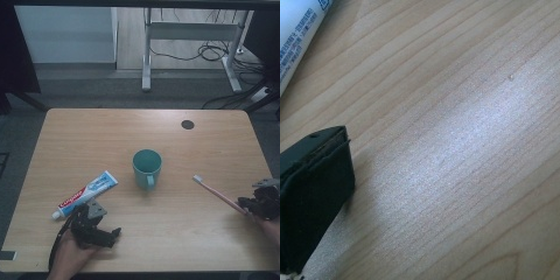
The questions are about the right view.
1. Estimate the camera's range to the spot at column 454, row 156. (in millimeters)
About 101 mm
2. Estimate the camera's range to the spot at column 476, row 235. (in millimeters)
About 88 mm
3. Estimate the camera's range to the spot at column 318, row 127. (in millimeters)
About 113 mm
4. Estimate the camera's range to the spot at column 363, row 62. (in millimeters)
About 124 mm
5. Estimate the camera's range to the spot at column 559, row 195. (in millimeters)
About 89 mm
6. Estimate the camera's range to the spot at column 390, row 190. (in millimeters)
About 99 mm
7. Camera-to-spot at column 398, row 209 range? (in millimeters)
About 96 mm
8. How far apart, point to point, are the spot at column 398, row 209 and the spot at column 454, row 156? (in millimeters)
About 29 mm
